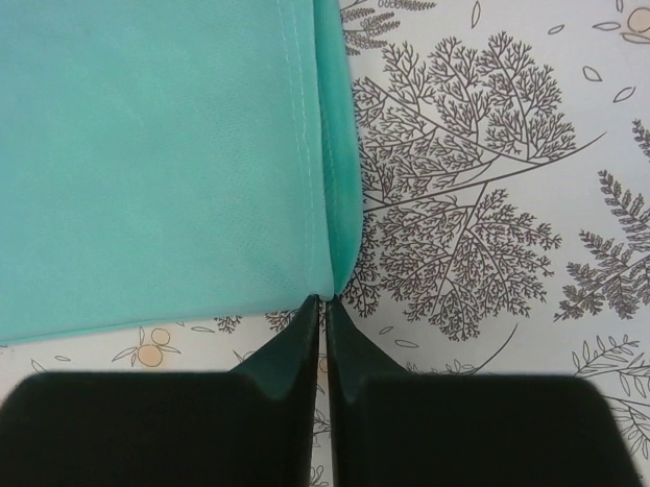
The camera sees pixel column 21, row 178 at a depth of 6.5 in.
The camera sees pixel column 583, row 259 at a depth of 5.6 in.
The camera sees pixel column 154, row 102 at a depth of 5.9 in.
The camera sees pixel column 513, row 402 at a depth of 1.2 in.
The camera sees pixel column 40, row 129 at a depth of 6.3 in.
